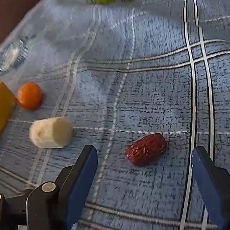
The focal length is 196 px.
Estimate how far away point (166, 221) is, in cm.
11.3
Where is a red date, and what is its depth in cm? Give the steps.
Location: (146, 150)
Edge pixels: (128, 160), (165, 140)
Size in pixels = sqrt((165 - 128)^2 + (160 - 140)^2) = 42 px
Actual size ≈ 3.1 cm
Depth = focal length * actual size / size in pixels = 196 * 3.1 / 42 = 14.5 cm
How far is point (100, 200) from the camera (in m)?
0.135
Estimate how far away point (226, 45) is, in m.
0.158
